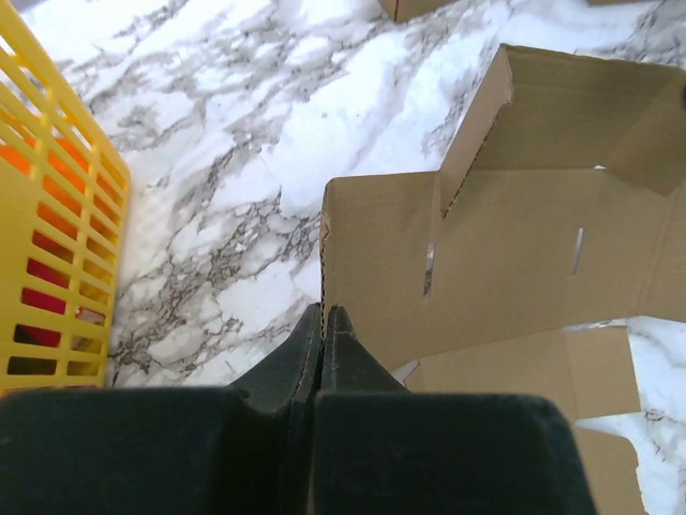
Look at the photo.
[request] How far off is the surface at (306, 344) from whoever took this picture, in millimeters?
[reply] Roughly 105 mm.
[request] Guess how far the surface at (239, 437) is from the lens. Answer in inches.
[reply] About 1.6 in.
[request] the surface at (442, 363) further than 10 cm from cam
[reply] yes
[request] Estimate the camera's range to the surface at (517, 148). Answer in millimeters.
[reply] Looks like 198 mm.
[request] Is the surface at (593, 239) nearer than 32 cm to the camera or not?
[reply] yes
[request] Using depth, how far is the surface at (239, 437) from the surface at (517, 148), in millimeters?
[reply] Approximately 195 mm.
